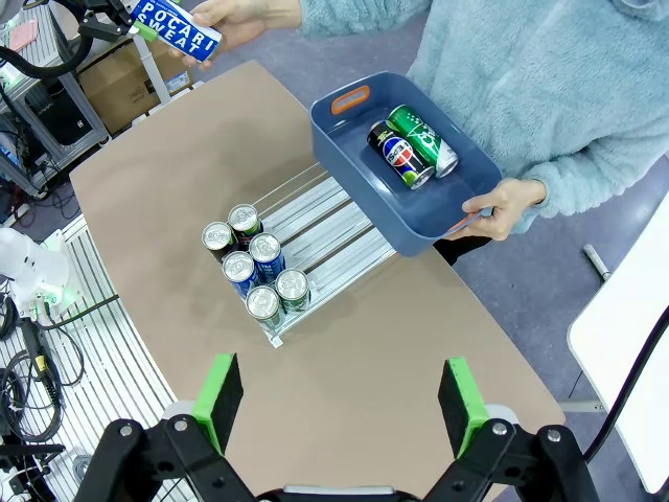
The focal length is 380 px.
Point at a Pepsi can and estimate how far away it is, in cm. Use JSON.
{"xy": [384, 140], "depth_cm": 56.9}
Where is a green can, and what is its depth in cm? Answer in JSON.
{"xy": [421, 136], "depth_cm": 57.0}
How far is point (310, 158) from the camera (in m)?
0.826
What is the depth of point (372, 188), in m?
0.506
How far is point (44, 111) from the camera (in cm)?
166.9
